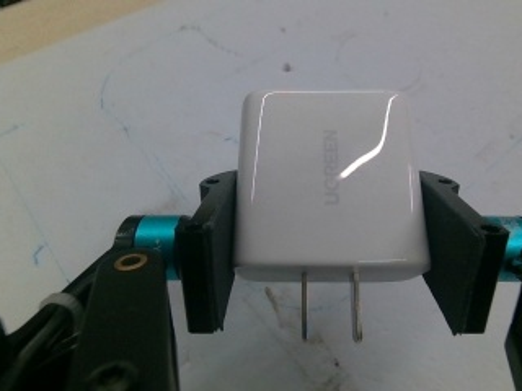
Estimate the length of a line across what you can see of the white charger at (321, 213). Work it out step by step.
True size ≈ 4.8 cm
Edge pixels: (237, 213), (423, 213)
Size in the image = 423 - 237 = 186 px
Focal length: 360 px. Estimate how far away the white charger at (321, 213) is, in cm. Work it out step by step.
Depth = focal length × true size / size in the image = 360 × 4.8 / 186 = 9.3 cm
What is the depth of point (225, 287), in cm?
8.6
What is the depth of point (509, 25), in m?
0.233
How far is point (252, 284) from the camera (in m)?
0.142
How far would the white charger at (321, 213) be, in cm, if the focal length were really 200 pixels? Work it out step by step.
Depth = focal length × true size / size in the image = 200 × 4.8 / 186 = 5.2 cm
